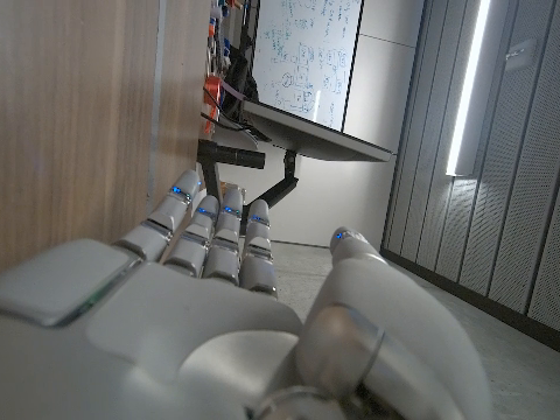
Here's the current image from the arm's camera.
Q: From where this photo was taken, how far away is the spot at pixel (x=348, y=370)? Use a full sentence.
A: Looking through the camera, the spot at pixel (x=348, y=370) is about 47 millimeters away.
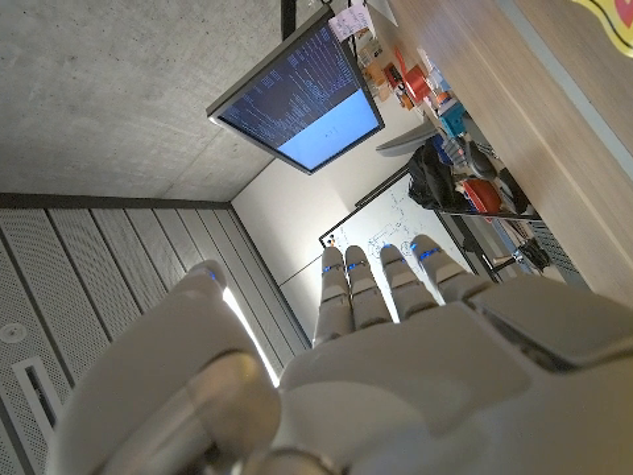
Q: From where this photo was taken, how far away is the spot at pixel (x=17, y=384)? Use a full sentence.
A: Looking through the camera, the spot at pixel (x=17, y=384) is about 1007 millimeters away.
